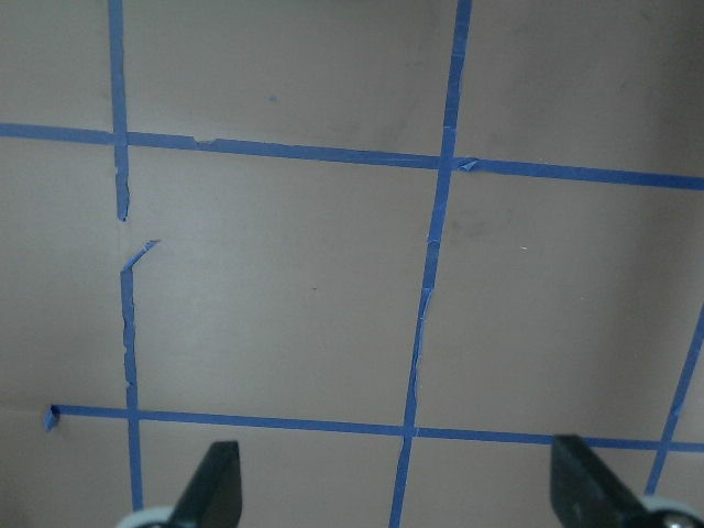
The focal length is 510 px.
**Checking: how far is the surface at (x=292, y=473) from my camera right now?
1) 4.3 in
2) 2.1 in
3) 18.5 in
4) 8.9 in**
3

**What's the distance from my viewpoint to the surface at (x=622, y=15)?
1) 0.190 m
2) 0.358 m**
2

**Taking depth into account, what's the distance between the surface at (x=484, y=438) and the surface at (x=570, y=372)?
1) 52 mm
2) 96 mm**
2

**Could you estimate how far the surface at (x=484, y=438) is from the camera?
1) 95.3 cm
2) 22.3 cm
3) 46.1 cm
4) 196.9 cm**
3

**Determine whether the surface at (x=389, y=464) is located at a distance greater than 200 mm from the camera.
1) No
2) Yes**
2

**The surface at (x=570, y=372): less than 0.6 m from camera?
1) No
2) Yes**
2

